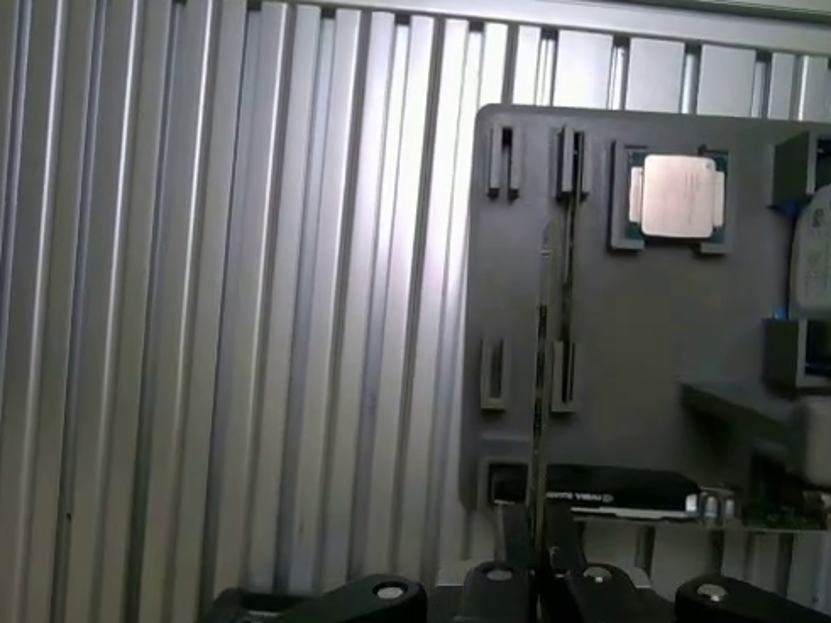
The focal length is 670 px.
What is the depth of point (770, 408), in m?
0.263
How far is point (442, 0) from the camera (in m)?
0.358
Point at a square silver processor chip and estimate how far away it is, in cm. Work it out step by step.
Location: (677, 188)
Opposite edges: (630, 197), (723, 197)
Apparent size = 723 - 630 = 93 px
True size: about 4.8 cm
Depth = focal length * true size / apparent size = 670 * 4.8 / 93 = 34.6 cm
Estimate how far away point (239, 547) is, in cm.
36.1
